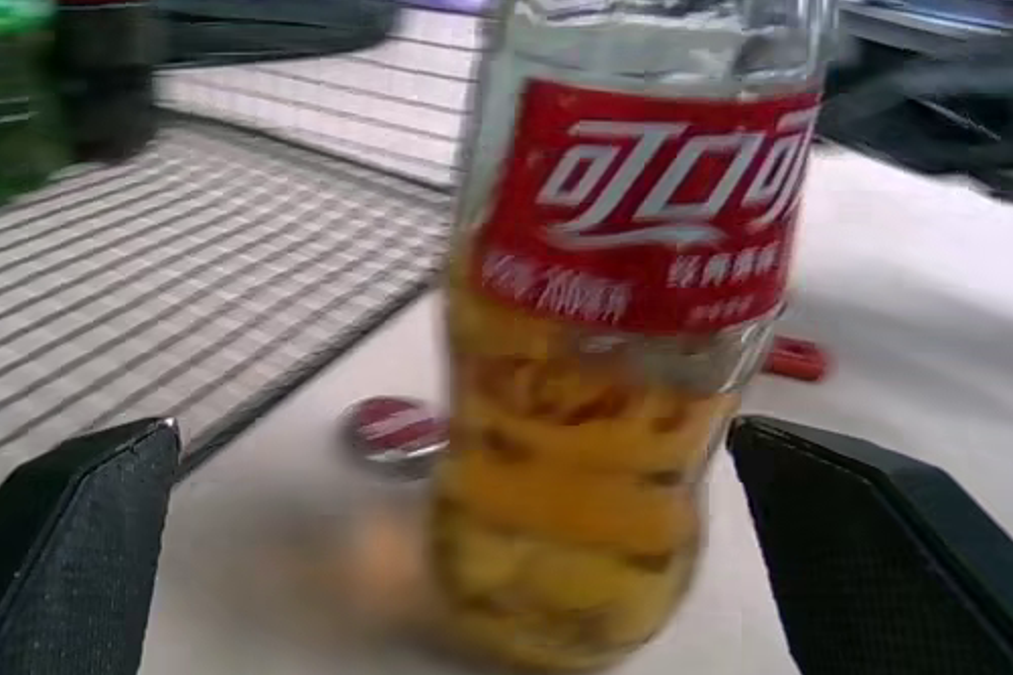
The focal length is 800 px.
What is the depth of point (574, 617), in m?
0.14
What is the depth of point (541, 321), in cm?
11.9
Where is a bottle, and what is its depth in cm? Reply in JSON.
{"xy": [635, 161], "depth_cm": 10.8}
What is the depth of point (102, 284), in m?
0.26
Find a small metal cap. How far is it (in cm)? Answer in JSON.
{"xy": [396, 434], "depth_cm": 20.7}
